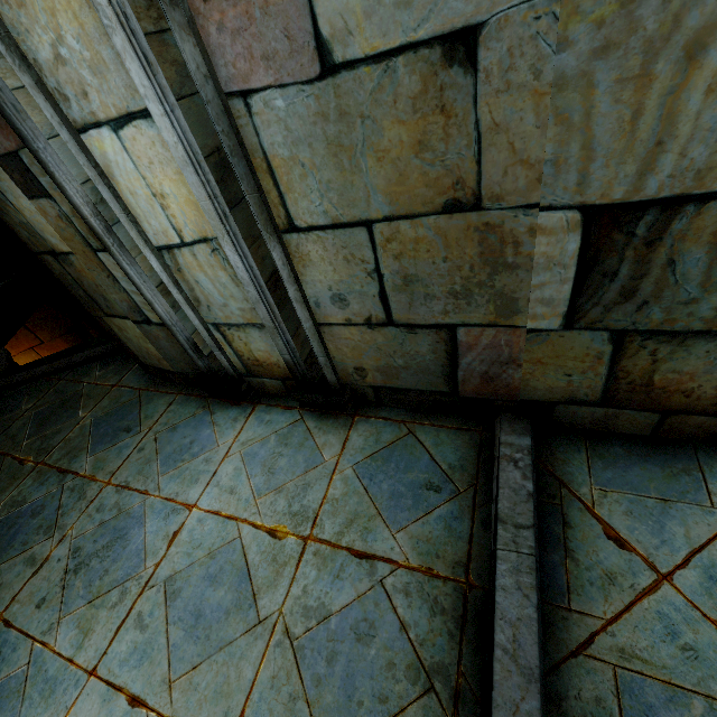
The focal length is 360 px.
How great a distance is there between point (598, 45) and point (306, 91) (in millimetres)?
991

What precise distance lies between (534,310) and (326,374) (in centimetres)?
145

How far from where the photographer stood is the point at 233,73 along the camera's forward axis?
56.7 inches

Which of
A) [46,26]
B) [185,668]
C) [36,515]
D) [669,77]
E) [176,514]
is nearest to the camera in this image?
[669,77]

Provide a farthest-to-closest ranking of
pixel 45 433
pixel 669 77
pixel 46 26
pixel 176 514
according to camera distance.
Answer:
pixel 45 433, pixel 176 514, pixel 46 26, pixel 669 77

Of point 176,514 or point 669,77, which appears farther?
point 176,514

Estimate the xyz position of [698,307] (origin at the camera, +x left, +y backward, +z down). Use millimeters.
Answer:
(-1465, -1545, -220)

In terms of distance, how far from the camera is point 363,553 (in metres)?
2.07

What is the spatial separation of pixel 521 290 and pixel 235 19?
1.60 meters

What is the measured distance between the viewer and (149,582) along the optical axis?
225 centimetres

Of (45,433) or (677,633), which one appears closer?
(677,633)

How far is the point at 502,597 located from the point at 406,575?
1.66ft

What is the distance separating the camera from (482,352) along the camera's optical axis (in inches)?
82.5

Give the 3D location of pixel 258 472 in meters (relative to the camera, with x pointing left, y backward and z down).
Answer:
(0.74, -2.65, 0.84)

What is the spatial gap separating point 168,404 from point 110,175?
2105mm

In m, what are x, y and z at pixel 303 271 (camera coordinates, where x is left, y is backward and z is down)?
(0.32, -2.07, -0.50)

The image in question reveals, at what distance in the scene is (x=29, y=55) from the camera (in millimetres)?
1641

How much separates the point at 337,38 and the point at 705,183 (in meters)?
1.37

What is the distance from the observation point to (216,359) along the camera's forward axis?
3.19m

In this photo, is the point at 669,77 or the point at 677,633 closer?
the point at 669,77

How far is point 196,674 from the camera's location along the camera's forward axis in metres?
1.85

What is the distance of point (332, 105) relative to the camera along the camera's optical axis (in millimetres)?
1417

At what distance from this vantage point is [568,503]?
2.01 metres
